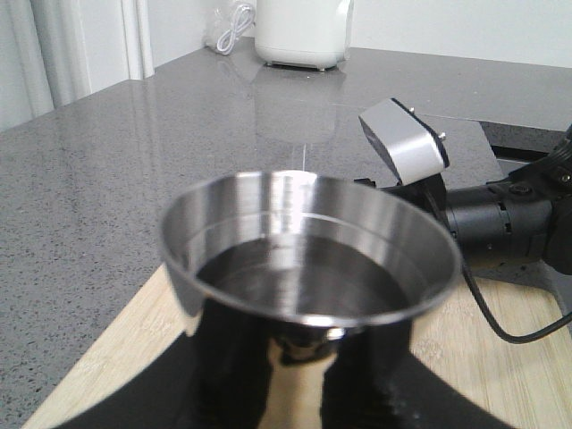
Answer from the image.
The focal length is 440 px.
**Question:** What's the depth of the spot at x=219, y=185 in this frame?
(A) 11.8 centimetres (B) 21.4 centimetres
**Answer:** (A) 11.8 centimetres

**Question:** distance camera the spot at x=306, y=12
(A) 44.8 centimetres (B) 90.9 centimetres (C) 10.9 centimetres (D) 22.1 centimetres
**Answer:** (B) 90.9 centimetres

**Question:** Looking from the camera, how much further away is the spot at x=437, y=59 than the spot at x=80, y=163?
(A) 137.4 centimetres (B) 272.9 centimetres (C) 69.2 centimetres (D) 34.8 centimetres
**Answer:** (C) 69.2 centimetres

